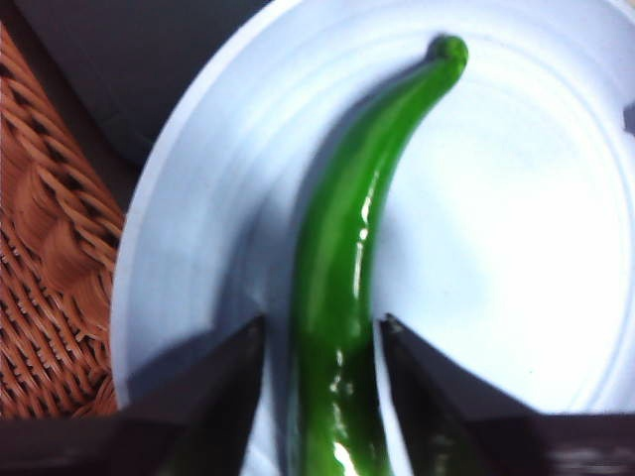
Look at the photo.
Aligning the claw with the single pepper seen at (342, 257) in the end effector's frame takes 0.5 cm right and 2.4 cm up.
